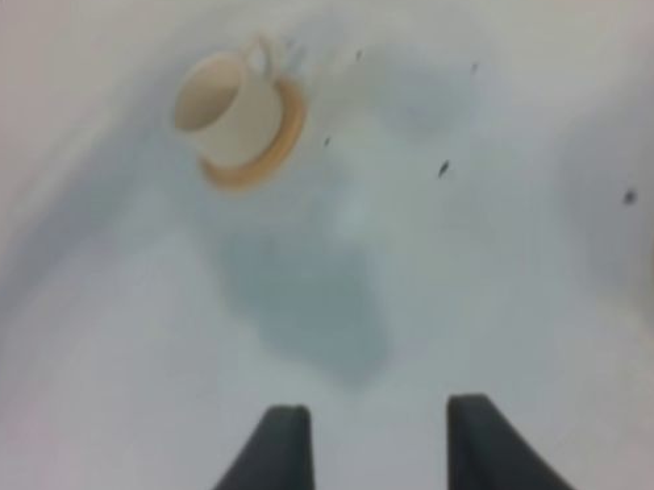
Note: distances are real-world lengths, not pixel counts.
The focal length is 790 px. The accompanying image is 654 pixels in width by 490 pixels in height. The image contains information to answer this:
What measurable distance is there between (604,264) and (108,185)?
0.325 metres

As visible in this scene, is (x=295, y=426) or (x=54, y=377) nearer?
(x=295, y=426)

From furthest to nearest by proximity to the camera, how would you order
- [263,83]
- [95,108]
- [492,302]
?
[95,108], [263,83], [492,302]

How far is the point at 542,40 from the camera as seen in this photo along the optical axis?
0.385 metres

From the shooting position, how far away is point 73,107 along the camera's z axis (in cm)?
58.9

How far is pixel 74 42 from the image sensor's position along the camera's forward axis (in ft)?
2.081

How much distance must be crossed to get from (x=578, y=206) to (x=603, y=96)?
0.056 metres

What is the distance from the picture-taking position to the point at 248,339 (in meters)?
0.389

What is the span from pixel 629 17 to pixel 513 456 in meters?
0.322

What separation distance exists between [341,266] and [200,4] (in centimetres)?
27.8

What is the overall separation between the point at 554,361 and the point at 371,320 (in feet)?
0.278

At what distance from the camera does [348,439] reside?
33.6 cm

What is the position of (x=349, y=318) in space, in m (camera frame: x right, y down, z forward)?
(0.010, 0.034, 0.364)

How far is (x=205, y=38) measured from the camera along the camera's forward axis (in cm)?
54.1

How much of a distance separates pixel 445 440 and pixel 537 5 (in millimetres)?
222

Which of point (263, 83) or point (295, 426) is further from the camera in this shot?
point (263, 83)

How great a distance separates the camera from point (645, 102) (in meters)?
0.341

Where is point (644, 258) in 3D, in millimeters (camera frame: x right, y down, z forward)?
(124, 5, 310)

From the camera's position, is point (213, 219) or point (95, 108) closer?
point (213, 219)

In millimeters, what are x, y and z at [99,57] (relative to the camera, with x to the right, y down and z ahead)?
(-172, -142, 606)

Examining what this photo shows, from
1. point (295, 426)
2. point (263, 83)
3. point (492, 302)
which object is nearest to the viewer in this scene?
point (295, 426)

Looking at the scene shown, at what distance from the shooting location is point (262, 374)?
374 millimetres

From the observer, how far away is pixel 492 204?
355 mm
